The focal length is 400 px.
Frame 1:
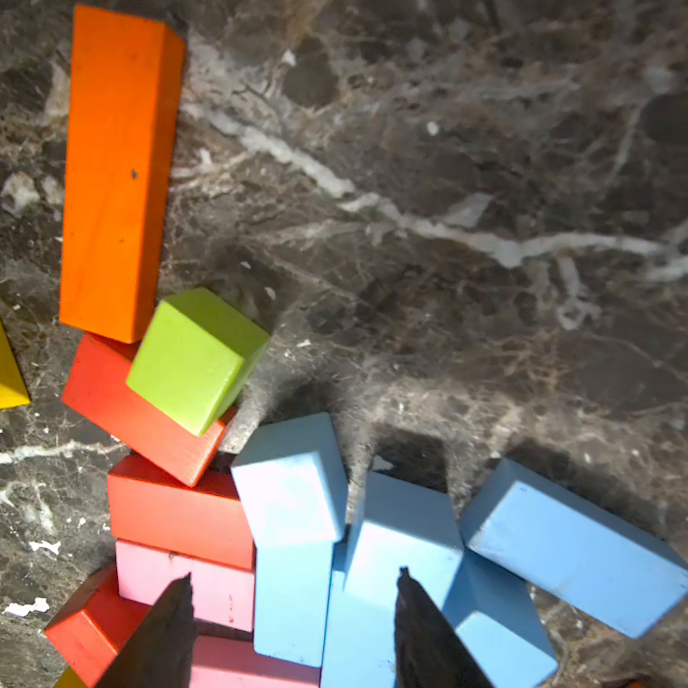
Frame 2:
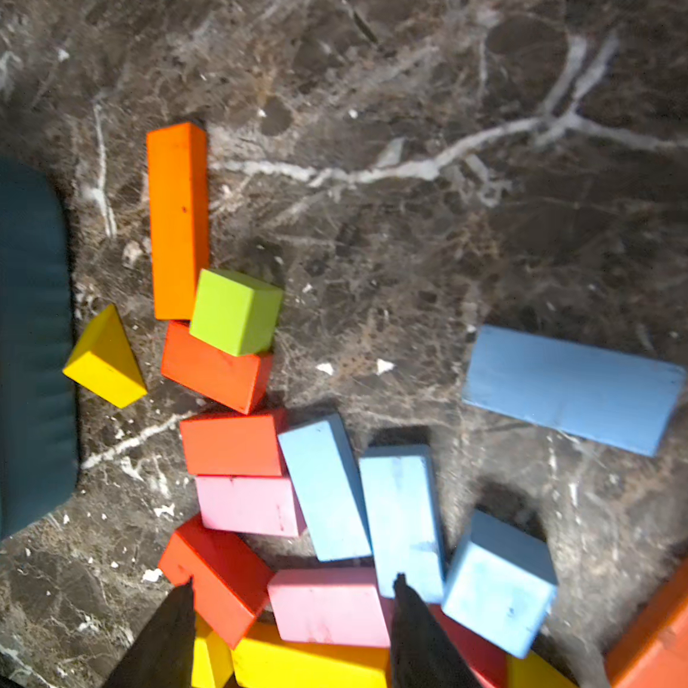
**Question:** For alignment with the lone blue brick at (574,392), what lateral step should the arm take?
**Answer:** 9.7 centimetres right.

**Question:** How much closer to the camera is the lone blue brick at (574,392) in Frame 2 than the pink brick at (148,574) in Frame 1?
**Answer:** 3.0 centimetres.

